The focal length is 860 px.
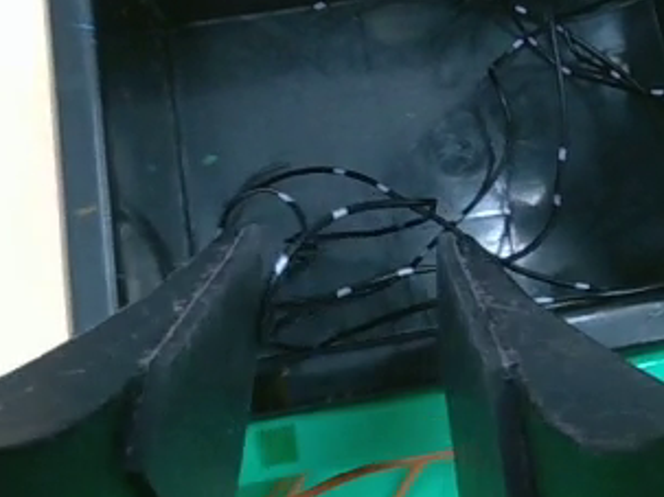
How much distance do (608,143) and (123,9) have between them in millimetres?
132

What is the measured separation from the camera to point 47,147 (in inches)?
9.50

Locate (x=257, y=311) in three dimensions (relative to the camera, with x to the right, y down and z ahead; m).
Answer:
(-0.013, 0.011, 0.157)

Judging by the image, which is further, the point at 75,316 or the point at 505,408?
the point at 75,316

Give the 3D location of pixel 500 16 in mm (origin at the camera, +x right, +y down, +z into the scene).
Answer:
(48, -65, 235)

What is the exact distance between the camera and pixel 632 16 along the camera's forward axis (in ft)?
0.773

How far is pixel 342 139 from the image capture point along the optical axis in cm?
23.2

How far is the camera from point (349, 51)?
234 millimetres

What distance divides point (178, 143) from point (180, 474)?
14.2 centimetres

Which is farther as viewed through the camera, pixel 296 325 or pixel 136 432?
pixel 296 325

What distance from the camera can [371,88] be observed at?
234mm

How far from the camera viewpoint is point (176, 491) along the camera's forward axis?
98mm

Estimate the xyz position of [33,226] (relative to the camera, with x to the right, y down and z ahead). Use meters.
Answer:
(-0.081, -0.006, 0.239)

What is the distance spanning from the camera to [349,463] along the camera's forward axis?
15.1cm

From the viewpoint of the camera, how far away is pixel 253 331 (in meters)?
0.149

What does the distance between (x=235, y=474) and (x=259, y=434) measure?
0.060 ft

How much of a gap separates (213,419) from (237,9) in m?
0.143

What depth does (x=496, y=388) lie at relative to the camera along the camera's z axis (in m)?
0.086

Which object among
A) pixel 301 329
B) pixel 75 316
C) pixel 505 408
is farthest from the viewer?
pixel 301 329

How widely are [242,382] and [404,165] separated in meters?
0.108

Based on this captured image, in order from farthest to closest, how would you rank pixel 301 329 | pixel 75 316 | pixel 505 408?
pixel 301 329
pixel 75 316
pixel 505 408

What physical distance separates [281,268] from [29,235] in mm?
70
